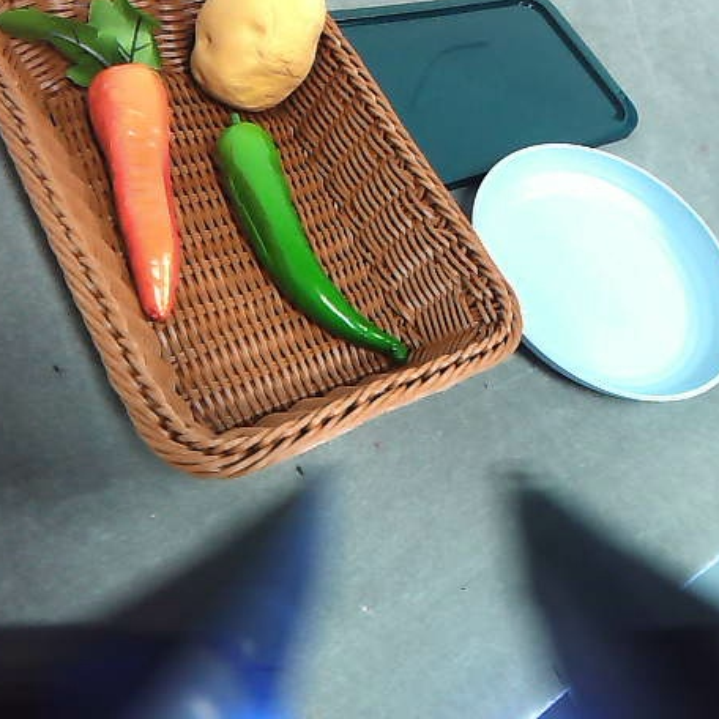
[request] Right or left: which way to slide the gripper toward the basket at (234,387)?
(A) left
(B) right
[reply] (A) left
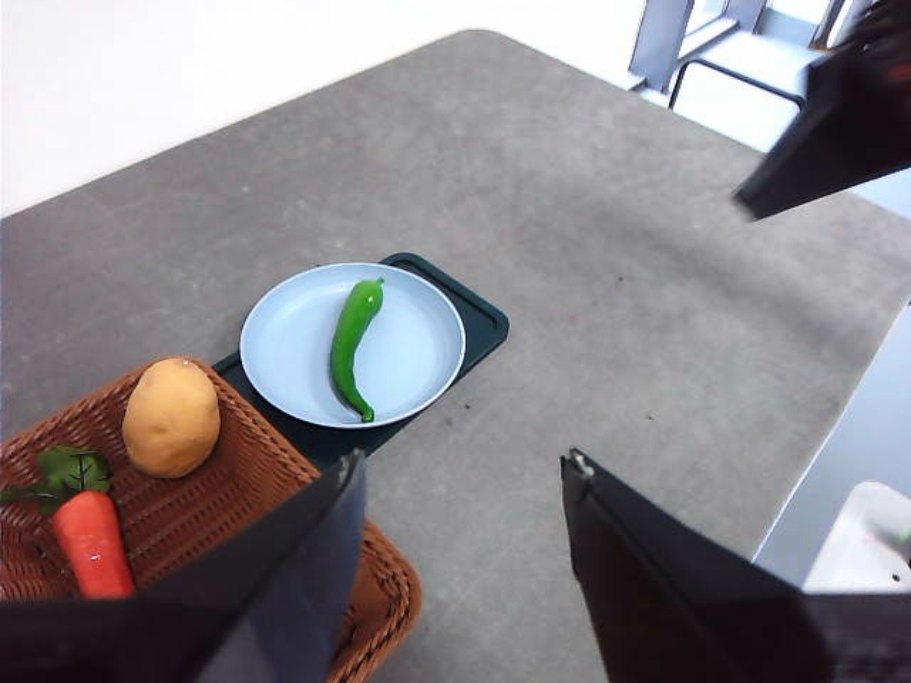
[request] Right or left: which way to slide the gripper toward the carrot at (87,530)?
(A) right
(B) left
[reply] (B) left
